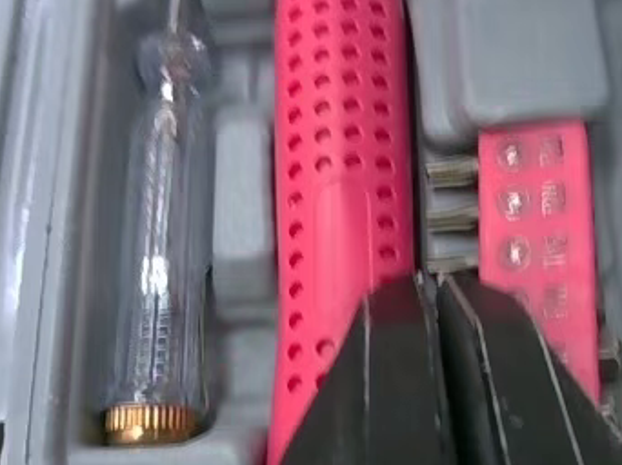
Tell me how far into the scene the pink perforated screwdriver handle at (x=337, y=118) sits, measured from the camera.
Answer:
10.7 cm
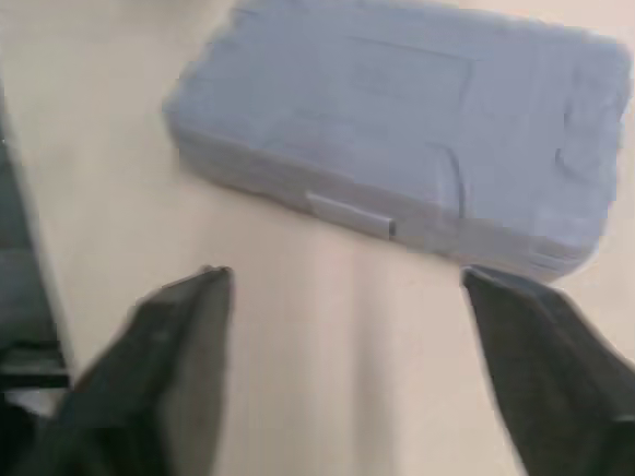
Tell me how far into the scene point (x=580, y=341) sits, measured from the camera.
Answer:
6.4 cm
